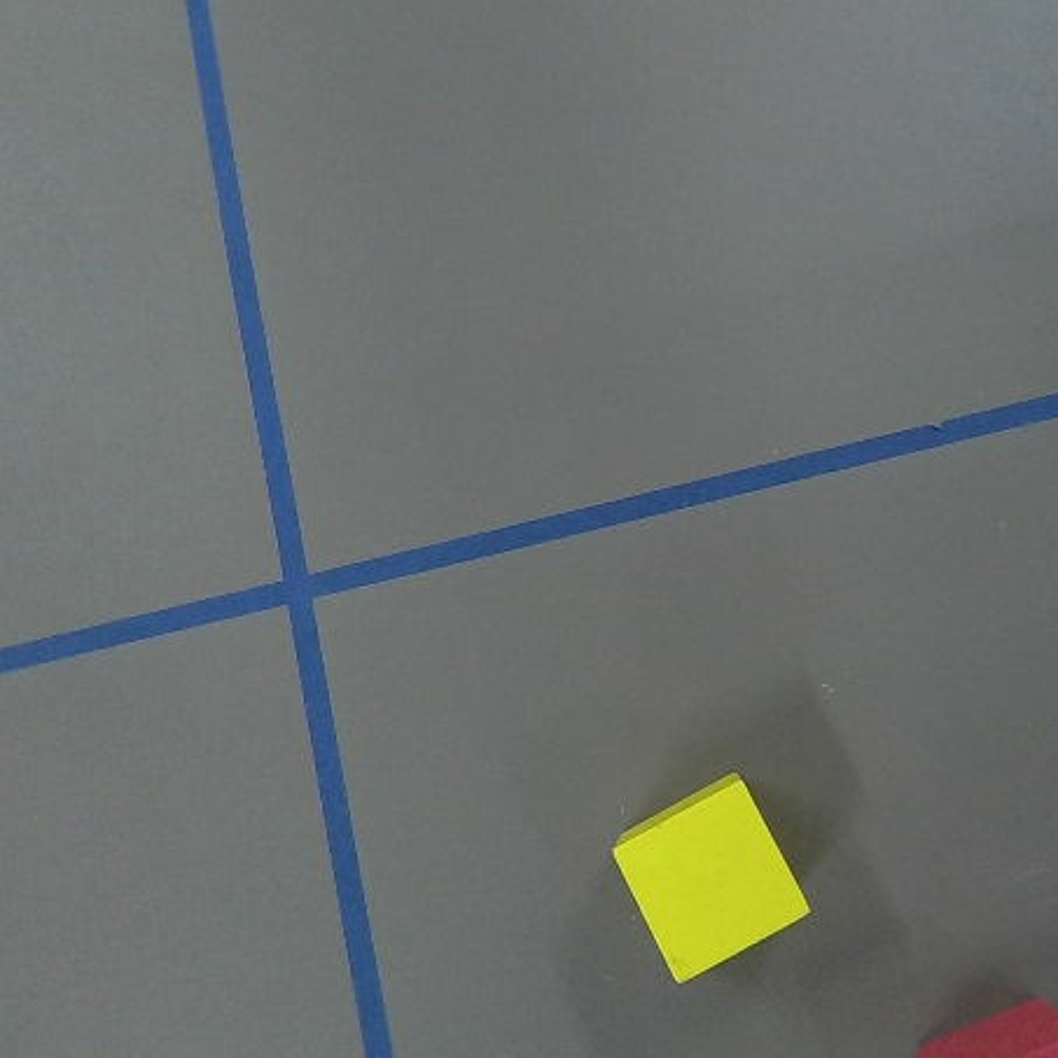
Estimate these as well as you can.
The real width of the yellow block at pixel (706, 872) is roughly 5.0 cm.
